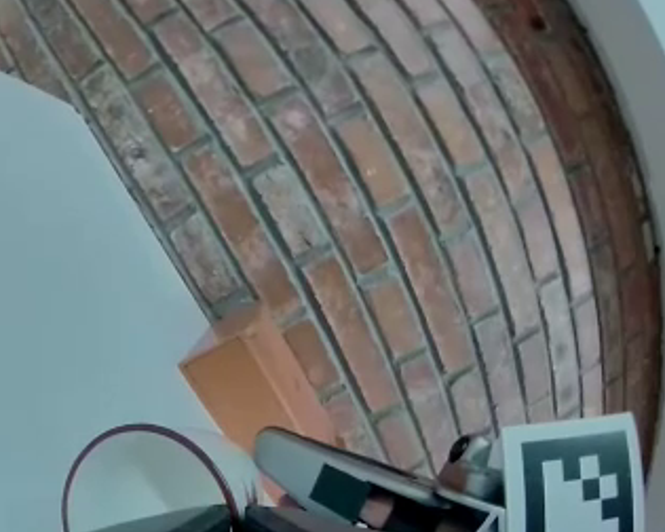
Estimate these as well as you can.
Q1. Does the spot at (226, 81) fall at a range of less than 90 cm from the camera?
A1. yes

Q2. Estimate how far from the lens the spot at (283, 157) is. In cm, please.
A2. approx. 37.1 cm

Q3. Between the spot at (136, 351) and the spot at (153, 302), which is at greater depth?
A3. the spot at (153, 302)

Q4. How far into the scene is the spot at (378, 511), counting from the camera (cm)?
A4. approx. 11.3 cm

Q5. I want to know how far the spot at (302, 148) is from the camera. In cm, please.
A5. approx. 37.4 cm

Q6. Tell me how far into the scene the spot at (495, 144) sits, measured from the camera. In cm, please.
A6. approx. 41.3 cm

